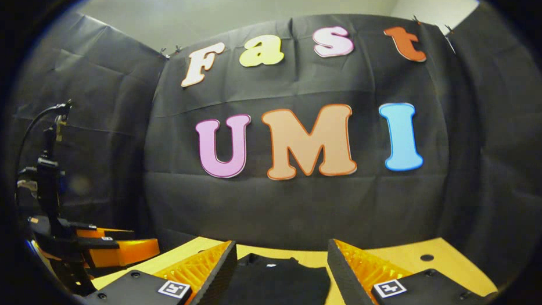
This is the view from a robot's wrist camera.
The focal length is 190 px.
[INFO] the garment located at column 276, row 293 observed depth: 35cm.
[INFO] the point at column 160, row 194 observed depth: 92cm.
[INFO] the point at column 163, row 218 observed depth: 89cm.
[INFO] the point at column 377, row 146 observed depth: 72cm.
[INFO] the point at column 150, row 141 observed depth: 102cm.
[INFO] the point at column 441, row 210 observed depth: 59cm.
